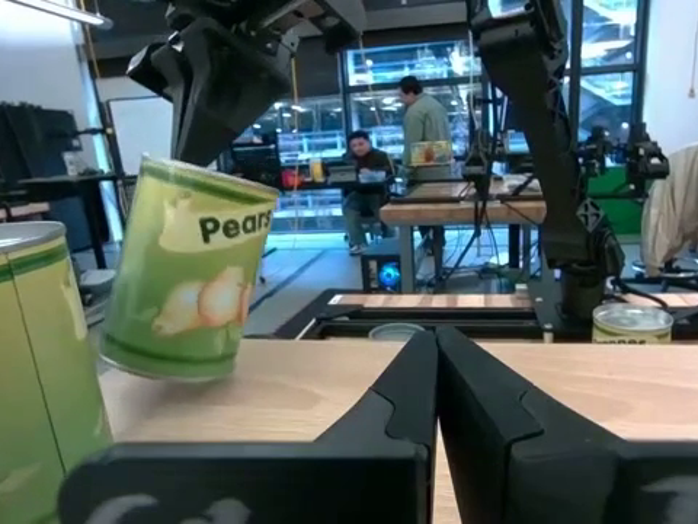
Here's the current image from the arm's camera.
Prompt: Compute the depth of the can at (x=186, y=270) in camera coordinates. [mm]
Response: I'd estimate 211 mm.

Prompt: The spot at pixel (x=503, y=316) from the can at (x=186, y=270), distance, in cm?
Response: Looks like 55.7 cm.

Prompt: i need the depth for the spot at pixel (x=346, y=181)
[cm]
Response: I'd say 359.6 cm.

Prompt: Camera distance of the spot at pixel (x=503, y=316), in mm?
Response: The camera is 675 mm from the spot at pixel (x=503, y=316).

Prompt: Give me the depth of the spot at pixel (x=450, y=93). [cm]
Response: 402.2 cm or so.

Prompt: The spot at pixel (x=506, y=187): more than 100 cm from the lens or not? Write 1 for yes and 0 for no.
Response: 1

